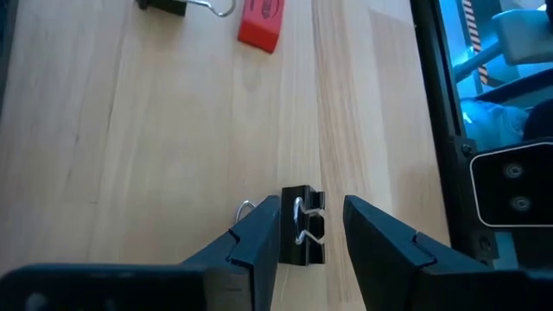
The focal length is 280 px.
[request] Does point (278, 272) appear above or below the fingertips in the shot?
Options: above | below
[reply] below
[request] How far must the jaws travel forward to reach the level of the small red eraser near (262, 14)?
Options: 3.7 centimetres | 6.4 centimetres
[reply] 6.4 centimetres
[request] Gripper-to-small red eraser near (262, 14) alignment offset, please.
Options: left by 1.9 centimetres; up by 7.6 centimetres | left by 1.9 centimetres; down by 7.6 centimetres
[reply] left by 1.9 centimetres; up by 7.6 centimetres
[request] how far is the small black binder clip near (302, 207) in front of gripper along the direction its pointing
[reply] 0.9 centimetres
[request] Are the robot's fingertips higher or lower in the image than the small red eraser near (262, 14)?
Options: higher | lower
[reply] lower
